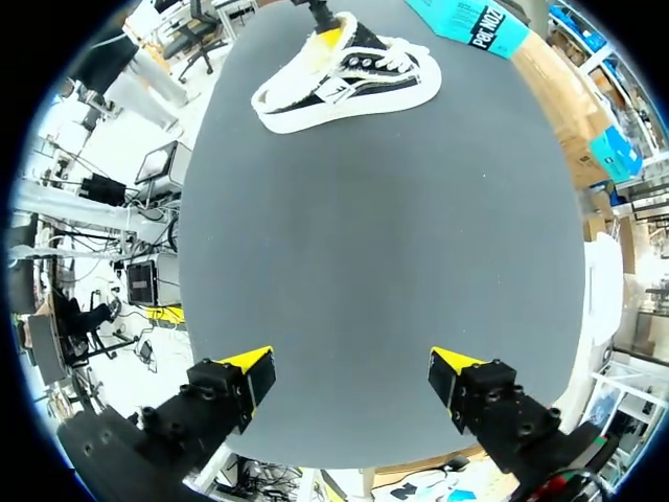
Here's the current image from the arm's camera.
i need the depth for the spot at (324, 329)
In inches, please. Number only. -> 9.2
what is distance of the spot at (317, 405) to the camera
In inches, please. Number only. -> 9.1
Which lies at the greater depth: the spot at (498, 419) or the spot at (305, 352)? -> spot at (305, 352)
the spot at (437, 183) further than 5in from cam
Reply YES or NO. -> YES
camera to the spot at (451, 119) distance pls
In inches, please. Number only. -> 9.5
